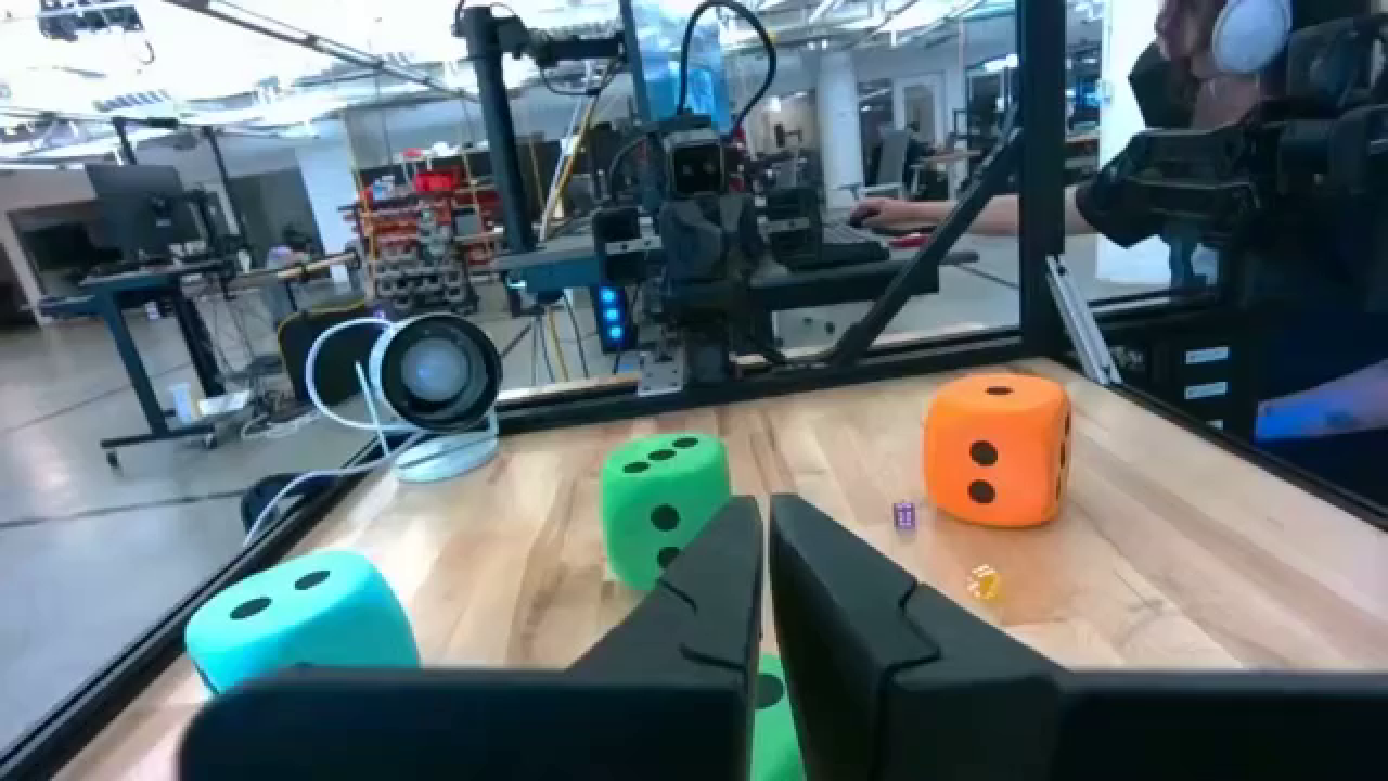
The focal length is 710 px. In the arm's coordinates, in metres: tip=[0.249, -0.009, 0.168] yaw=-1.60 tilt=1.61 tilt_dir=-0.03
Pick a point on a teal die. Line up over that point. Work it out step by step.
Teal die: at (311, 615)
Going straight down, the gripper lands: below the picture
Error right in the picture: about -0.209 m
Error up in the picture: about 0.174 m
Picture right, in the arm's axes = (cos(yaw), sin(yaw)) = (cos(-1.60), sin(-1.60)) = (-0.029, -1.000)
Picture up, in the arm's axes = (-sin(yaw), cos(yaw)) = (1.000, -0.029)
Move = error right * picture right + error up * picture up = -0.209 * (-0.029, -1.000) + 0.174 * (1.000, -0.029) = (0.180, 0.204) m
Target = tip + move = (0.249, -0.009) + (0.180, 0.204) = (0.429, 0.195) m
Distance to move = sqrt(0.180^2 + 0.204^2) = 0.272 m
Lined up before moving (within 0.02 m)? 0.272 >= 0.02, so no
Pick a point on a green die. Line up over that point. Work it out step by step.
Green die: at (666, 489)
Going straight down, the gripper lands: below the picture
Error right in the picture: about -0.050 m
Error up in the picture: about 0.277 m
Picture right, in the arm's axes = (cos(yaw), sin(yaw)) = (cos(-1.60), sin(-1.60)) = (-0.029, -1.000)
Picture up, in the arm's axes = (-sin(yaw), cos(yaw)) = (1.000, -0.029)
Move = error right * picture right + error up * picture up = -0.050 * (-0.029, -1.000) + 0.277 * (1.000, -0.029) = (0.278, 0.042) m
Target = tip + move = (0.249, -0.009) + (0.278, 0.042) = (0.527, 0.033) m
Distance to move = sqrt(0.278^2 + 0.042^2) = 0.281 m
Lined up before moving (within 0.02 m)? 0.281 >= 0.02, so no
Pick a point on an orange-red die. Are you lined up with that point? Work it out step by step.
Orange-red die: at (1000, 413)
Going straight down, the gripper lands: below the picture
Error right in the picture: about 0.157 m
Error up in the picture: about 0.308 m
Picture right, in the arm's axes = (cos(yaw), sin(yaw)) = (cos(-1.60), sin(-1.60)) = (-0.029, -1.000)
Picture up, in the arm's axes = (-sin(yaw), cos(yaw)) = (1.000, -0.029)
Move = error right * picture right + error up * picture up = 0.157 * (-0.029, -1.000) + 0.308 * (1.000, -0.029) = (0.303, -0.166) m
Target = tip + move = (0.249, -0.009) + (0.303, -0.166) = (0.552, -0.175) m
Distance to move = sqrt(0.303^2 + (-0.166)^2) = 0.345 m
Lined up (within 0.02 m)? 0.345 >= 0.02, so no
